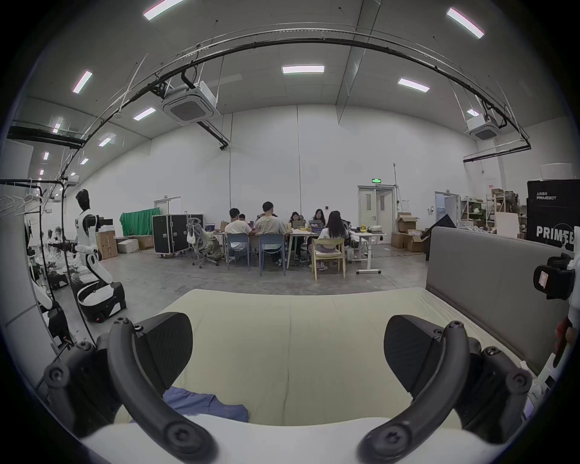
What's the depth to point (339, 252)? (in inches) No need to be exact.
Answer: I'd estimate 117 inches.
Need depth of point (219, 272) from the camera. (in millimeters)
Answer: Around 3338 millimeters.
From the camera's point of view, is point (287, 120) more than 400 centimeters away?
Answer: Yep
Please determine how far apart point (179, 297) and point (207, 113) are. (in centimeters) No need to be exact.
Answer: It's about 351 centimeters.
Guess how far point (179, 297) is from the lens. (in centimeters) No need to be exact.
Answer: It's roughly 212 centimeters from the lens.
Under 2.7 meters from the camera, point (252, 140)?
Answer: Nope
